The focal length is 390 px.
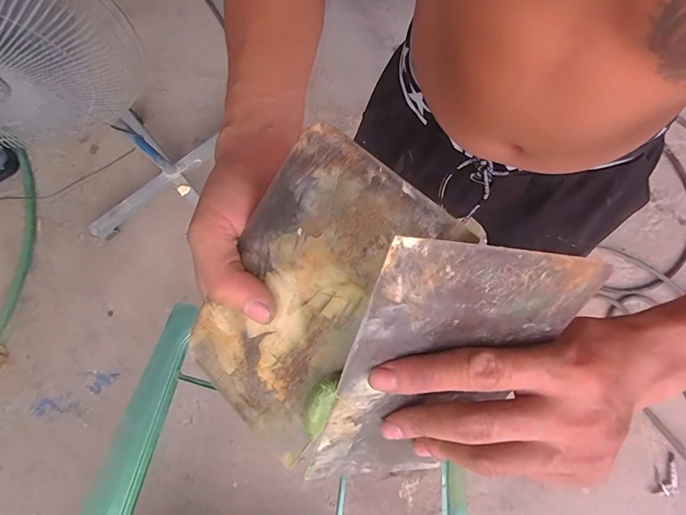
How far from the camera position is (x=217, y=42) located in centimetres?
154.3

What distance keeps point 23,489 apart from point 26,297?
57.6cm

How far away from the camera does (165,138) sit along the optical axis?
143.4 centimetres

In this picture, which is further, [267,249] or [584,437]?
[267,249]

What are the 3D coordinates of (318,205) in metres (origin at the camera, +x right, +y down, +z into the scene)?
(-0.012, -0.027, 0.200)

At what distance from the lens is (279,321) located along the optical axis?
217 millimetres

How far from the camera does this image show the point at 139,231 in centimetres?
134.0

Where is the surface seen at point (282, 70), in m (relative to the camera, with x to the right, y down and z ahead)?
(-0.045, -0.143, 0.297)

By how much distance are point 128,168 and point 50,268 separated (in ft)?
1.339

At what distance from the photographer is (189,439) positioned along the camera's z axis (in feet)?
4.026

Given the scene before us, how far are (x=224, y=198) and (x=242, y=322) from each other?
73 mm

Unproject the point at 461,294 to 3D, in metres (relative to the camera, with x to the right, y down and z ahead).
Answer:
(0.048, 0.015, 0.154)

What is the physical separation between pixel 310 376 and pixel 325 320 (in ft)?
0.110

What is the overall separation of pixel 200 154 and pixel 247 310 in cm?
128.7

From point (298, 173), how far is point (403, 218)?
63 millimetres

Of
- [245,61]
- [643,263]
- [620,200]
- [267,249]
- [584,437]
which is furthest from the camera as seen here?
[643,263]

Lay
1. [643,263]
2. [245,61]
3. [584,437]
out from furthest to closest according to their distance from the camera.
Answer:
[643,263]
[245,61]
[584,437]

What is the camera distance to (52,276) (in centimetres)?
130.2

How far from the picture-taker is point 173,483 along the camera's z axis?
1.200 metres

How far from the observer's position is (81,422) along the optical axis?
1.256m

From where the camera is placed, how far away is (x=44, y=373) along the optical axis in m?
1.264

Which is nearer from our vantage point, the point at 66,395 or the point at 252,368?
the point at 252,368
